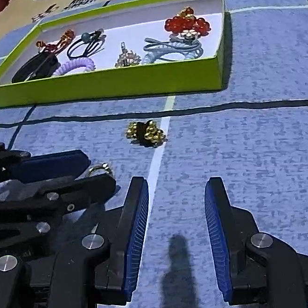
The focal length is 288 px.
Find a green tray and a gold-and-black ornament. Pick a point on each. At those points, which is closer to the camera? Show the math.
Green tray: at (107, 85), depth ~ 25.1 cm
Gold-and-black ornament: at (146, 133), depth ~ 20.7 cm
Comparison: 20.7 < 25.1
Answer: gold-and-black ornament
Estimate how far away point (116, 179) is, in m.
0.195
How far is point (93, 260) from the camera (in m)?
0.071
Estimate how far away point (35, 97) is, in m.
0.280
